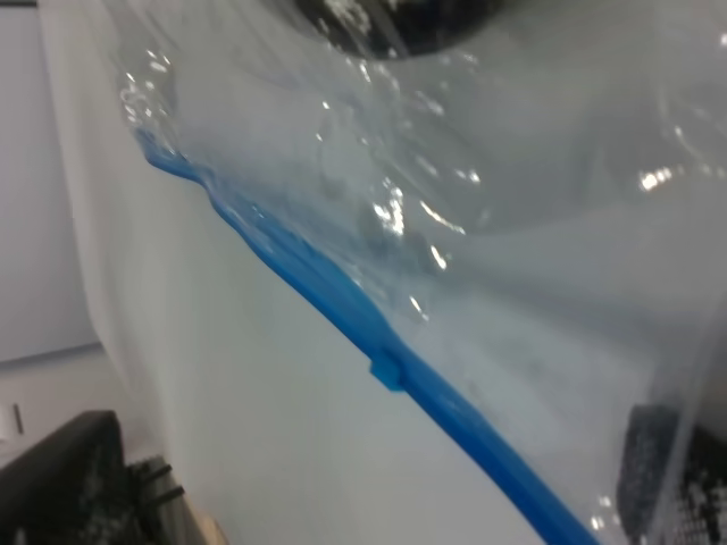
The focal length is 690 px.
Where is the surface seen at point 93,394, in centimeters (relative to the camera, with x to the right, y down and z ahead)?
(-46.9, 20.8, 120.3)

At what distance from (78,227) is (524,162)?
0.612 meters

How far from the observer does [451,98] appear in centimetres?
15.3

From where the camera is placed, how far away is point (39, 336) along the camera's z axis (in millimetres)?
784

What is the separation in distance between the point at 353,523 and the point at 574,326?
14.6 centimetres

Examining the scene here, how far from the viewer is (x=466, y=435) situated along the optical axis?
0.583ft

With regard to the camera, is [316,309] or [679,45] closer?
[679,45]

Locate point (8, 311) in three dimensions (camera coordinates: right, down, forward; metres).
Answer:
(-0.387, 0.041, 0.757)

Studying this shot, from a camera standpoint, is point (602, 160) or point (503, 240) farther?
point (503, 240)

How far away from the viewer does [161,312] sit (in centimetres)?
44.2

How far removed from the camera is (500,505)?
0.172 metres

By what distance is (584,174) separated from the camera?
12.6 centimetres

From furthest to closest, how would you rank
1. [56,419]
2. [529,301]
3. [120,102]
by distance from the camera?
1. [56,419]
2. [120,102]
3. [529,301]

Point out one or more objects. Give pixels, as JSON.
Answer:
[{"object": "strip", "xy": [341, 308]}]

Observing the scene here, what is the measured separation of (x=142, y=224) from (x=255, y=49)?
23.2 centimetres

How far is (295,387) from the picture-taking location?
27.2 centimetres

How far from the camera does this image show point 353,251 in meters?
0.208

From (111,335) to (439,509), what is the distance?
0.492 m
